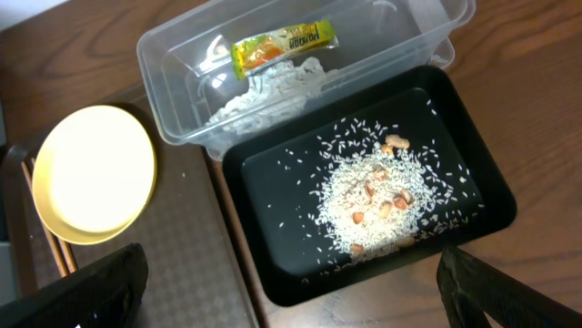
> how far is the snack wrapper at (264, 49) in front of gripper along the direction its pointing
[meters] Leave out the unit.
0.319
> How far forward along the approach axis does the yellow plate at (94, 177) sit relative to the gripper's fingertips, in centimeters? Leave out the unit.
29.0
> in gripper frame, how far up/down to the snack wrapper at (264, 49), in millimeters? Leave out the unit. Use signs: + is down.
-47
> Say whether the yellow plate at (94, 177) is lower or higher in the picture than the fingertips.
higher
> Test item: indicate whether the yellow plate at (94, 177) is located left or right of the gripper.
left
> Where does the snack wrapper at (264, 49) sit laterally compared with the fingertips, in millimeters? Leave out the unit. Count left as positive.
32
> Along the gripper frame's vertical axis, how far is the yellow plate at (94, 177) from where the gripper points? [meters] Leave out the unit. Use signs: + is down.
0.117
